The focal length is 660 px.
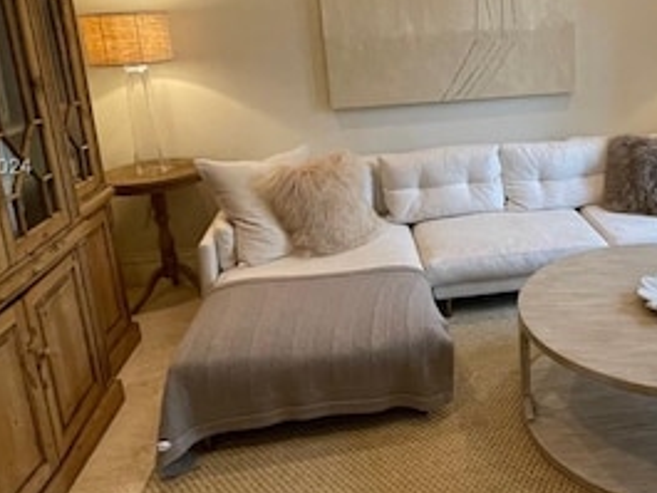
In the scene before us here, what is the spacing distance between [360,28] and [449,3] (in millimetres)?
504

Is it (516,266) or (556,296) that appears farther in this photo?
(516,266)

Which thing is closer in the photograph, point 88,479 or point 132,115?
point 88,479

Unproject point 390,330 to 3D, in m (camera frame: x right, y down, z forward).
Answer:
(0.24, 0.28, 2.35)

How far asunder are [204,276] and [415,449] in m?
1.19

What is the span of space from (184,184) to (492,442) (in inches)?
77.2

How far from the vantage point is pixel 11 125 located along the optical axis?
7.44ft

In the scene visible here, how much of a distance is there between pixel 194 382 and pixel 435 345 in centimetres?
78

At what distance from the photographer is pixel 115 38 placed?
10.8 feet

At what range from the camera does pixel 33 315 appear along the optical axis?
2.28 metres

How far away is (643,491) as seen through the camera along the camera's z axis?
1848mm

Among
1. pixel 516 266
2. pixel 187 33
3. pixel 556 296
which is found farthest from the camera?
pixel 187 33

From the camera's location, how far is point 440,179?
343cm

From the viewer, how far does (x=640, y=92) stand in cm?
355

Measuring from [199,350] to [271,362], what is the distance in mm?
240

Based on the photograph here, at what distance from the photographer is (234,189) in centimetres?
317

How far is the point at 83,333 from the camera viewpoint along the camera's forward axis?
266cm

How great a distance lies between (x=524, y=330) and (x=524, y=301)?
11 centimetres

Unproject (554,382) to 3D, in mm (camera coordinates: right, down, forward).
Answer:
(880, 528, 2471)

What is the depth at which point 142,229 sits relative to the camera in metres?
3.99

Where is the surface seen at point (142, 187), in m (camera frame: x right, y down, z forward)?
(-0.79, -0.30, 3.33)

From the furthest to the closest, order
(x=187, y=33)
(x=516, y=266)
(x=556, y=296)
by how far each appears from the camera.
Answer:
(x=187, y=33), (x=516, y=266), (x=556, y=296)

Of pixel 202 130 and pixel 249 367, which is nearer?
pixel 249 367
